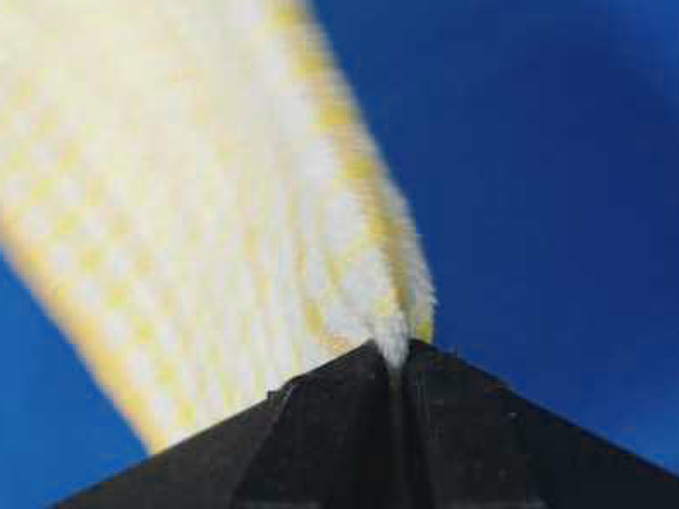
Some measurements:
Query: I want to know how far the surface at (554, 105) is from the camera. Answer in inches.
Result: 12.2
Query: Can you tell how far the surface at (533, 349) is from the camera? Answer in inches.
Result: 11.1
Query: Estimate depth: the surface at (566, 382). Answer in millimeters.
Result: 276
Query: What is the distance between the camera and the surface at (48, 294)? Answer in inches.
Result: 12.4
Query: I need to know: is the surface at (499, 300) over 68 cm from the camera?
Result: No
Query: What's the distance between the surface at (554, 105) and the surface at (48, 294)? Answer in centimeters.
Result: 15.0
